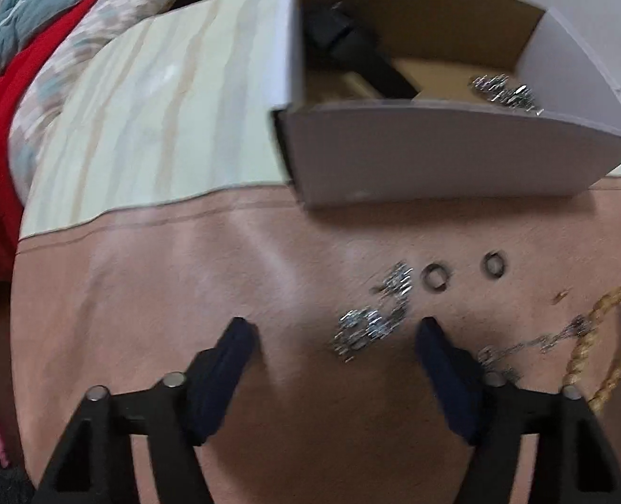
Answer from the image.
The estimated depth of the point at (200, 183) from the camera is 14.5 cm.
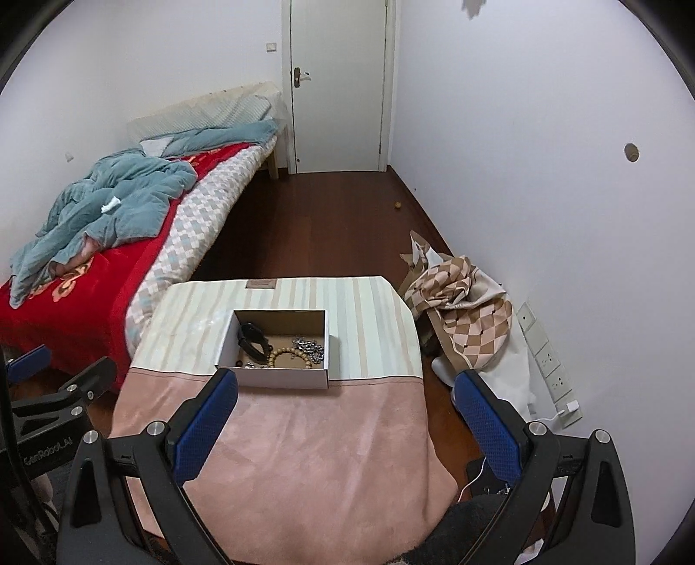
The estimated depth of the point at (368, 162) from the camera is 228.1 cm.
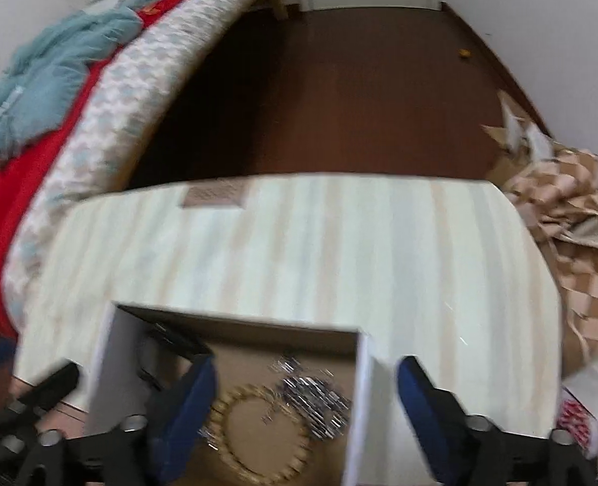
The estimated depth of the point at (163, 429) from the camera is 6.8 cm.
